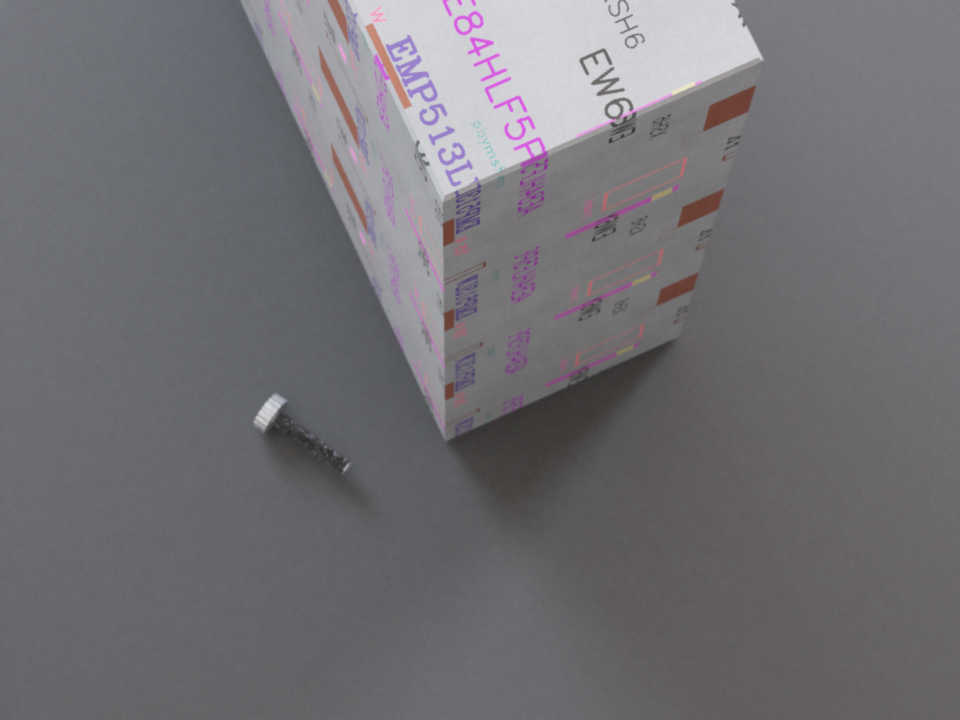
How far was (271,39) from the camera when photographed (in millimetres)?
775

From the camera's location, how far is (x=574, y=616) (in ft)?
2.57

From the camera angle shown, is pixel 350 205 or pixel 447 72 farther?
pixel 350 205

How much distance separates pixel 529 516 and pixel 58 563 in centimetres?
11.4

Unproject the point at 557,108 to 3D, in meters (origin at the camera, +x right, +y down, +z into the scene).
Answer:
(0.014, -0.045, 0.578)

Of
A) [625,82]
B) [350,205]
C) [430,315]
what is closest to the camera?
[625,82]

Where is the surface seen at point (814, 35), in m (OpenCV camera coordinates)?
(0.084, -0.081, 0.815)

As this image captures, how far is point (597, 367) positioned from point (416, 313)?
8.3 cm

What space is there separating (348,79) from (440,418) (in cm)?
15.2

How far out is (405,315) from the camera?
746 millimetres

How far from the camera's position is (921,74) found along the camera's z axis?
81.3cm

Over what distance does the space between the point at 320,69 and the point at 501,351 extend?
77 mm

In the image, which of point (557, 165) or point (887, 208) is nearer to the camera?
point (557, 165)

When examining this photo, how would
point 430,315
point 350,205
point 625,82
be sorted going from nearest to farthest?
point 625,82 < point 430,315 < point 350,205

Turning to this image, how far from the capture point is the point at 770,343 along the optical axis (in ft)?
2.62

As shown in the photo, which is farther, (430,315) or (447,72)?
(430,315)

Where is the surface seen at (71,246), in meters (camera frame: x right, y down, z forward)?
(-0.100, -0.028, 0.802)

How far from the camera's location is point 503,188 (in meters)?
0.58

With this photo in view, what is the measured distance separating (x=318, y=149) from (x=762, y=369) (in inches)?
4.76

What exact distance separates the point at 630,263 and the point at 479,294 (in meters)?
0.05

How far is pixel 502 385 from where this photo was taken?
0.76 meters

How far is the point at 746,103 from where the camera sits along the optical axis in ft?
1.98

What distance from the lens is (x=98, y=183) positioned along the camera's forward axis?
80.5 cm
